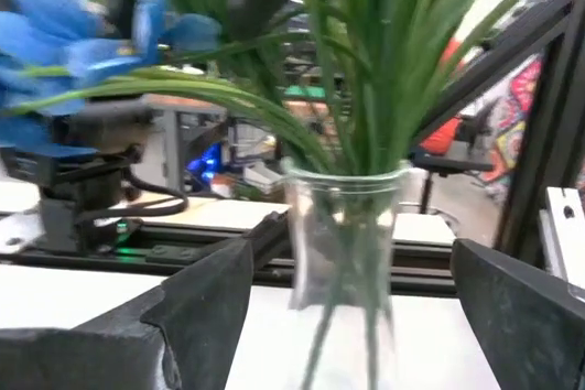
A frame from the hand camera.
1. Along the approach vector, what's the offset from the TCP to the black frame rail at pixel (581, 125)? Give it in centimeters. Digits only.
13.9
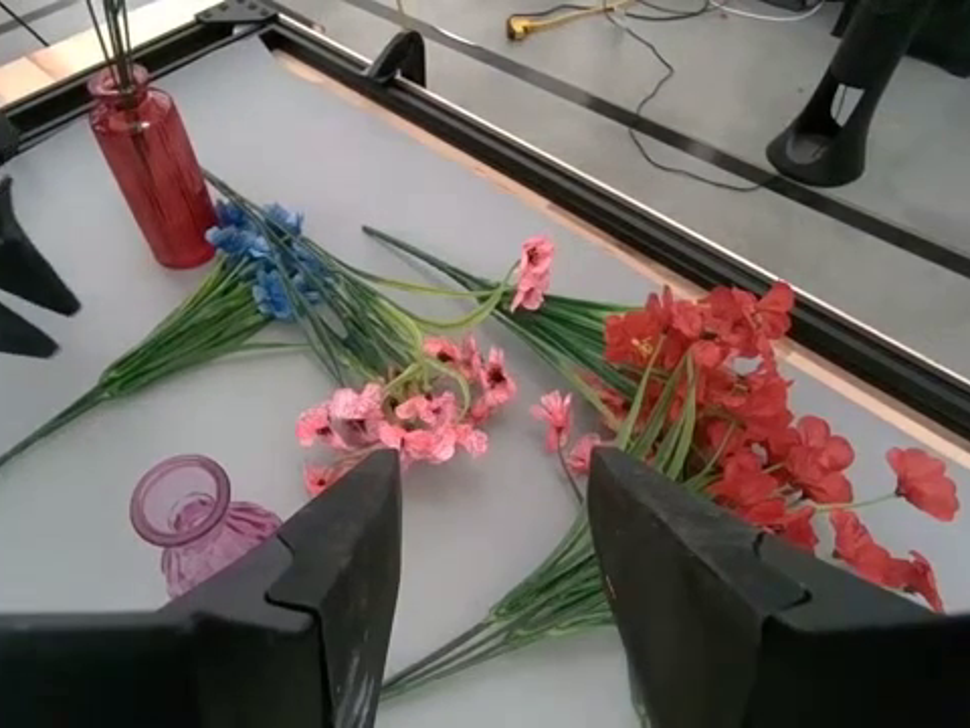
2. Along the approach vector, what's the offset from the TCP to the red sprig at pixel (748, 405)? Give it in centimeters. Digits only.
18.6
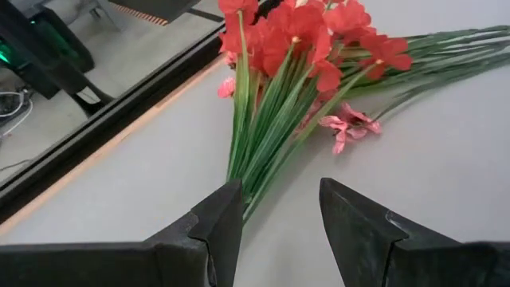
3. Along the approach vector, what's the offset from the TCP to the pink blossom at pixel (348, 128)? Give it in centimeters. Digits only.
7.7
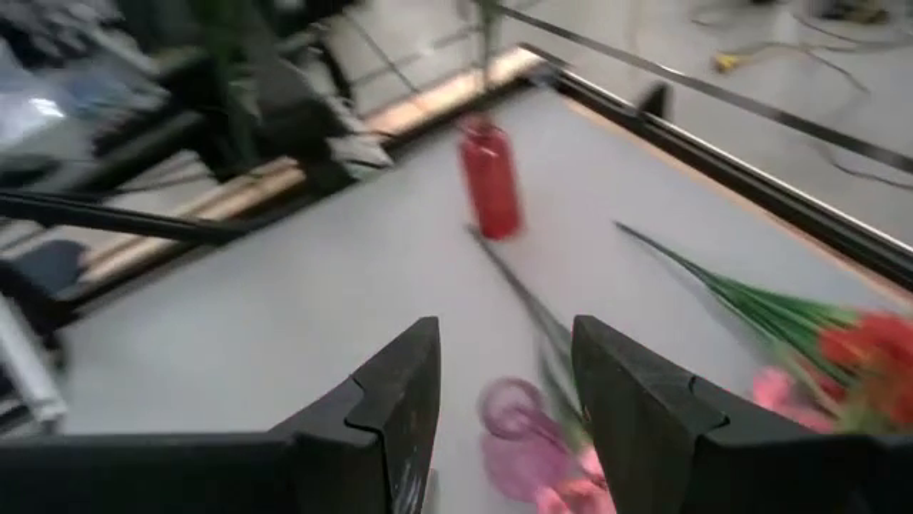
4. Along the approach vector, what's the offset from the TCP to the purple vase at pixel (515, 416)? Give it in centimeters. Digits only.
12.6
